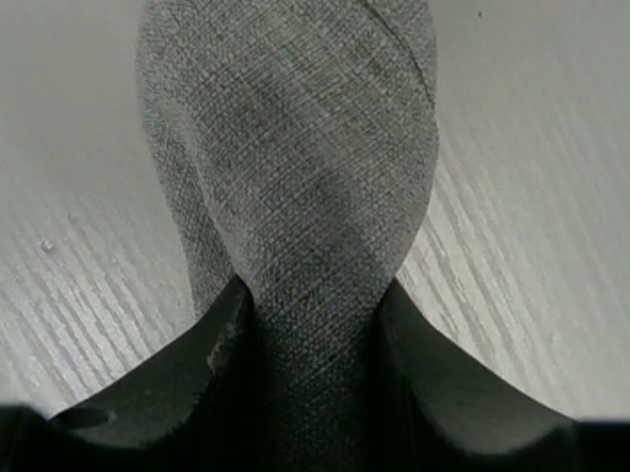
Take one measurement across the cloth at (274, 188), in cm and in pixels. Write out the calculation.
Actual span ≈ 5.5 cm
Edge pixels: (164, 188), (430, 188)
Span in the image = 430 − 164 = 266 px
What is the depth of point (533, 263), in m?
0.158
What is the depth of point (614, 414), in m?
0.165
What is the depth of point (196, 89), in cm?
12.2
